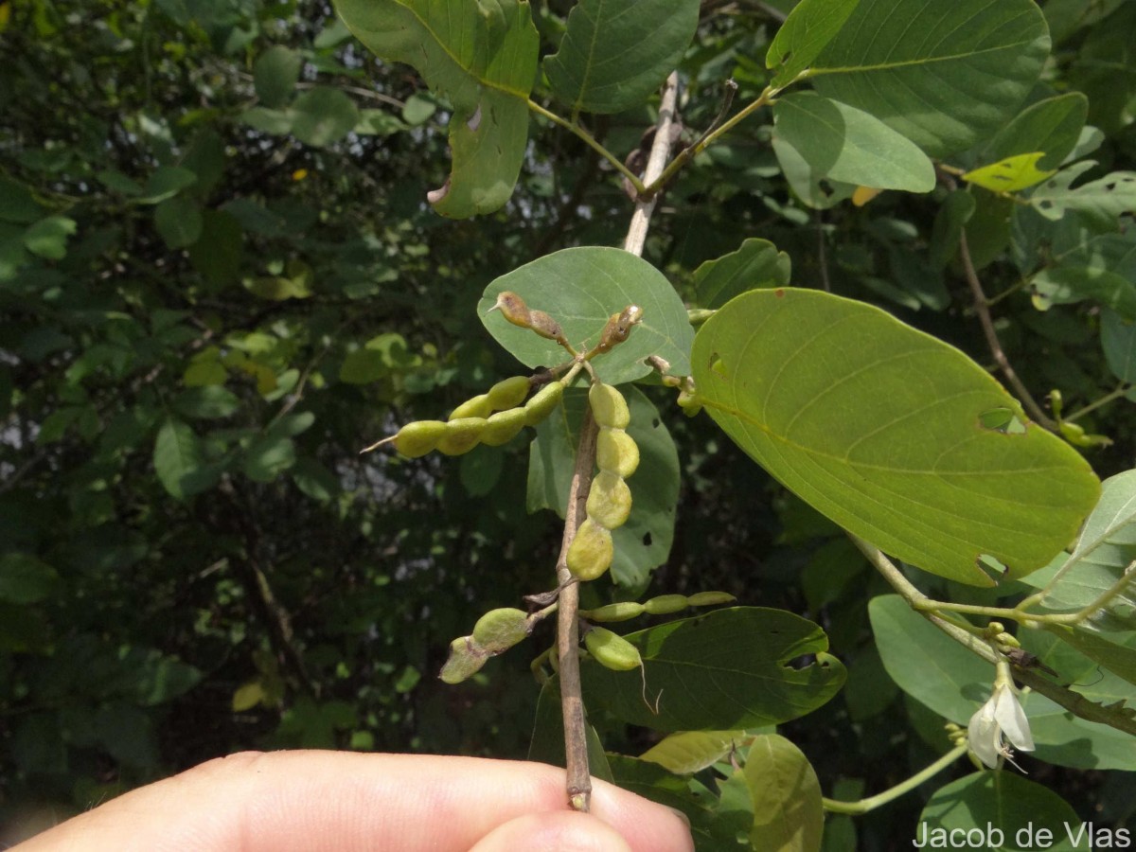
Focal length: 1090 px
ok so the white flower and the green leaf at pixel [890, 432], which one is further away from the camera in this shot the white flower
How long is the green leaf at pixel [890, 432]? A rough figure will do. 3 inches
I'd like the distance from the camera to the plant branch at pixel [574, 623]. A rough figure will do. 9 inches
